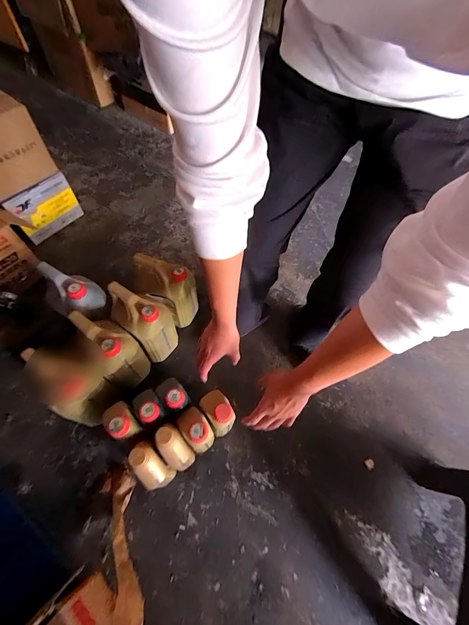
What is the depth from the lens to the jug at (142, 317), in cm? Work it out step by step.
Edge pixels: (111, 282), (174, 350)
Physical span across the view ≈ 29.2 cm
Span in pixels = √((174 - 111)² + (350 - 282)²) = 93 px
Focal length ≈ 270 px
Distance = focal length × physical span / span in pixels = 270 × 29.2 / 93 = 84.8 cm
